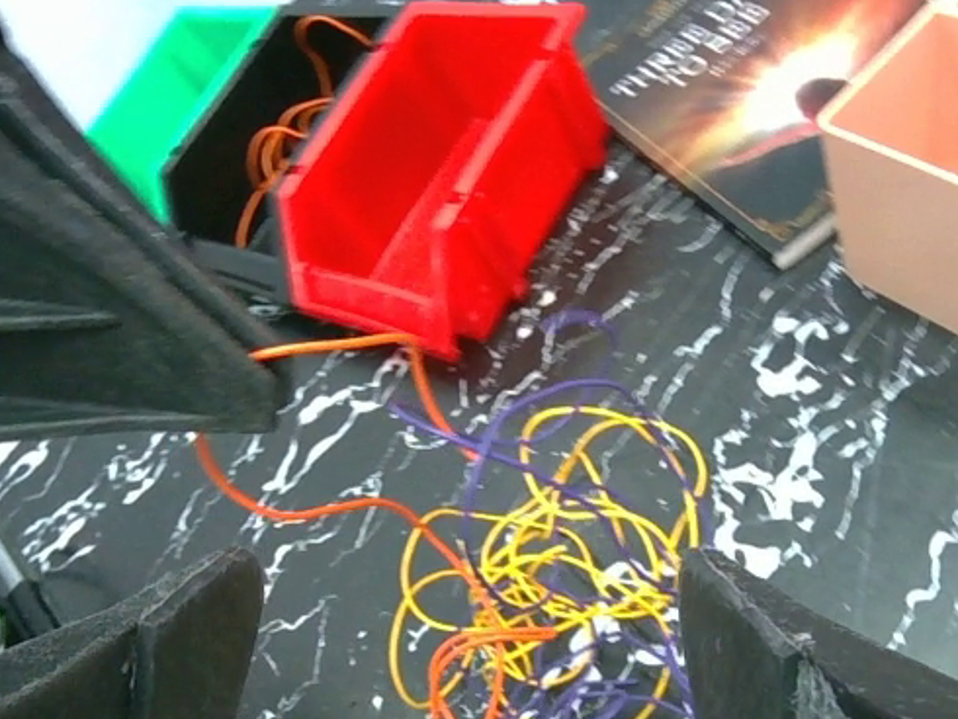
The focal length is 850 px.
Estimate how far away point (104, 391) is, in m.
0.164
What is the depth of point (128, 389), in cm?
16.4
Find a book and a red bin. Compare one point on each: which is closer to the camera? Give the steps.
Book: at (722, 67), depth ≈ 45.0 cm
Red bin: at (399, 254), depth ≈ 50.4 cm
Compare the depths: 45.0 < 50.4
Closer to the camera: book
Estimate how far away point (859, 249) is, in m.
0.350
